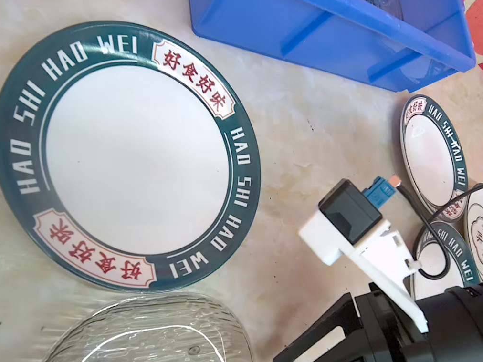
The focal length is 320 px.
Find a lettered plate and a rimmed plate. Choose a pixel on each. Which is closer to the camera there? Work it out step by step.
Lettered plate: pixel (128, 160), depth ≈ 22.5 cm
Rimmed plate: pixel (430, 145), depth ≈ 49.0 cm
Comparison: 22.5 < 49.0
Closer to the camera: lettered plate
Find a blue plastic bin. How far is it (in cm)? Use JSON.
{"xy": [262, 6], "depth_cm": 25.6}
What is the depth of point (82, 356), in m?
0.19
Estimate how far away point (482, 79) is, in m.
0.70
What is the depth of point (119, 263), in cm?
20.3
